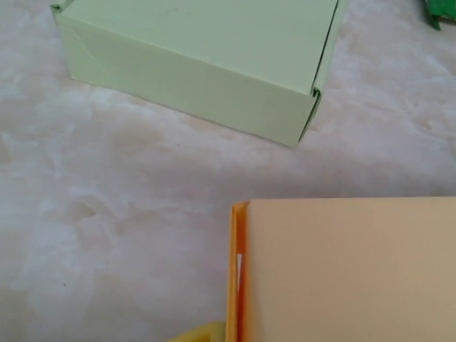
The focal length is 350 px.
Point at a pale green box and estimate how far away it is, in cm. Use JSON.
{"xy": [237, 64], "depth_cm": 18.3}
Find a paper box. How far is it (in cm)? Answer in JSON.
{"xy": [399, 292], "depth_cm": 5.9}
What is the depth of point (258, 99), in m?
0.189
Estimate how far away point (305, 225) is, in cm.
6.9
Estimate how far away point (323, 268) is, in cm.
6.2
